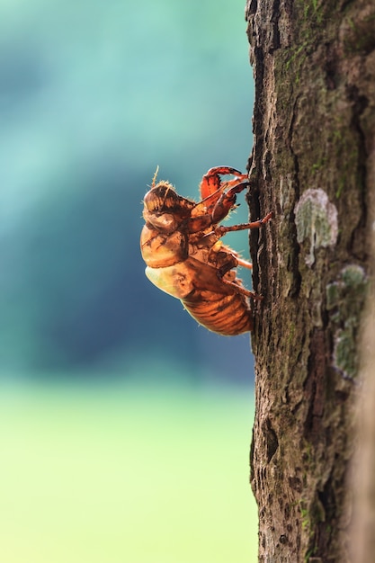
Question: Camera-to-cicada shell range, in mm? Roughly is fine. Write numbers in words.
Answer: One hundred ninety-four millimetres

